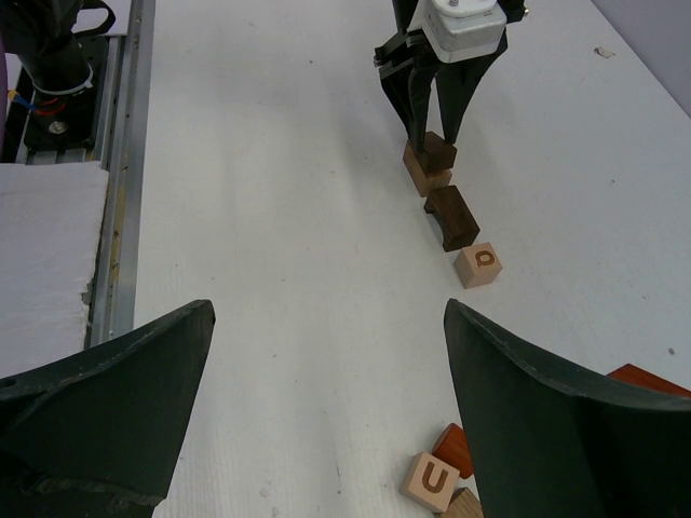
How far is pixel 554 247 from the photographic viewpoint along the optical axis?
17.39 inches

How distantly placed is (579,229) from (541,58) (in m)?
0.305

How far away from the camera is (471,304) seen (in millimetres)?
401

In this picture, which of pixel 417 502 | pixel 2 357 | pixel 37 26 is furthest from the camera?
pixel 37 26

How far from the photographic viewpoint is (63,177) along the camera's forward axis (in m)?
0.439

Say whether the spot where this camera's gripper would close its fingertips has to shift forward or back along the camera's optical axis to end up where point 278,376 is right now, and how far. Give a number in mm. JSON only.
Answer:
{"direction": "forward", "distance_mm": 204}

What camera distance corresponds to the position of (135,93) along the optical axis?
0.527 metres

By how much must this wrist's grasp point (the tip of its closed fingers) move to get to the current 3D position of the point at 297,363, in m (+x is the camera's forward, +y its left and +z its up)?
(0.211, 0.035, -0.067)

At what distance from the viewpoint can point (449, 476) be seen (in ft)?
0.974

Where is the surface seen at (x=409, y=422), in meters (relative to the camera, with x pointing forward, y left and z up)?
(0.342, -0.052, -0.128)

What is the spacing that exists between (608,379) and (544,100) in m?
0.578

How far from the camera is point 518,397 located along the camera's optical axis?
88 millimetres

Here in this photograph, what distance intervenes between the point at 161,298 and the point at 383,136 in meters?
0.308

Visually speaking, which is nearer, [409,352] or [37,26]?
[409,352]

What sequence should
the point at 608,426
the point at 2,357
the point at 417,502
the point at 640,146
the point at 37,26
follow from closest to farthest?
the point at 608,426
the point at 417,502
the point at 2,357
the point at 37,26
the point at 640,146

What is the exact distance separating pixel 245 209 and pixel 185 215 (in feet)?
0.199

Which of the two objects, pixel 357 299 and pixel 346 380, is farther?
pixel 357 299

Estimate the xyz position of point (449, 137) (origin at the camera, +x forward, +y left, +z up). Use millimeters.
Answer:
(418, -103, 127)

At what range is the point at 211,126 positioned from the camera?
0.495 meters

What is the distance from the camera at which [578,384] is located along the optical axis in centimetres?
7.7

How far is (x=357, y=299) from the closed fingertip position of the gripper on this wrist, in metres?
0.247

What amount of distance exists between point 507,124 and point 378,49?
23.4 centimetres

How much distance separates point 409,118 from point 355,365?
0.763 feet

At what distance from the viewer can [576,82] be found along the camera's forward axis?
58.8cm

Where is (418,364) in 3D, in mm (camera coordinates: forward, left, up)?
(368, -63, -86)

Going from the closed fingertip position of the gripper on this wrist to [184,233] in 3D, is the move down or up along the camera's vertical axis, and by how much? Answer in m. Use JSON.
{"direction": "up", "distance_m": 0.048}

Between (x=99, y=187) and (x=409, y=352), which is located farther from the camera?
(x=99, y=187)
